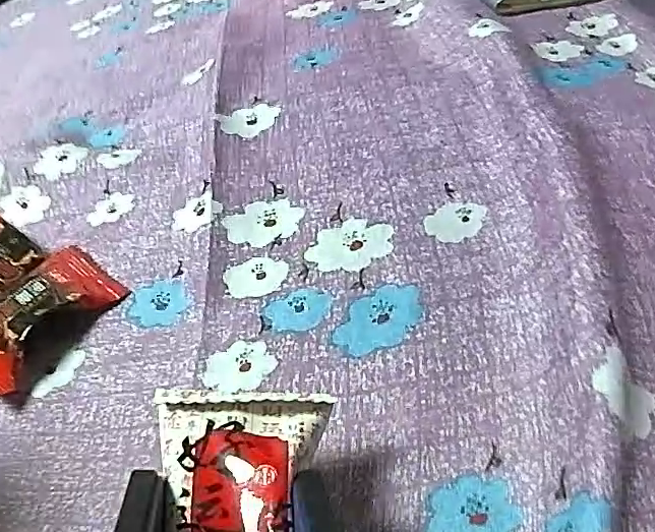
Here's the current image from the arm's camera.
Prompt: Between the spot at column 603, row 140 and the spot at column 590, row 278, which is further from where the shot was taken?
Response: the spot at column 603, row 140

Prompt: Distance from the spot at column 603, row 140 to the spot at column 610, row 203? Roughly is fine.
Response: 34 millimeters

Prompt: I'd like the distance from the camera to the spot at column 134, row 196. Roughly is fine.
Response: 243 millimeters

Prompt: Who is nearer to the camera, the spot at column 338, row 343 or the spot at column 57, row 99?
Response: the spot at column 338, row 343

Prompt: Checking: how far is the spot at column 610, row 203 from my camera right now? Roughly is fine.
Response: 186 millimeters

